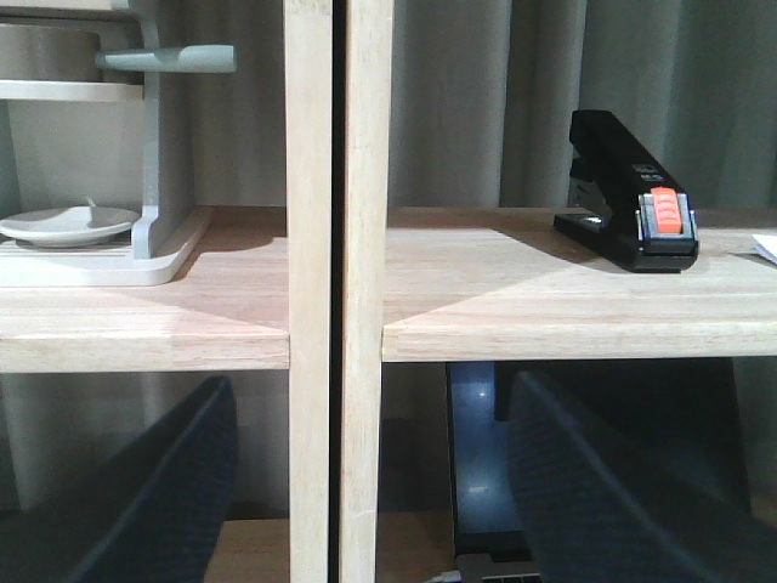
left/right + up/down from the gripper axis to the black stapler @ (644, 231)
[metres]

Move the gripper 0.167 metres to the right and 0.042 metres down.

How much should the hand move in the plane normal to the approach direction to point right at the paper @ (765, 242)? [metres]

The in-plane displacement from the gripper axis to the paper @ (765, 242) amounts to 0.282 metres to the right and 0.069 metres down.

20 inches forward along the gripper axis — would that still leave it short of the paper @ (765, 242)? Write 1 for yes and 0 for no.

0

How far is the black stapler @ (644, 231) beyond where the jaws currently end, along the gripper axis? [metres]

0.241 metres forward.

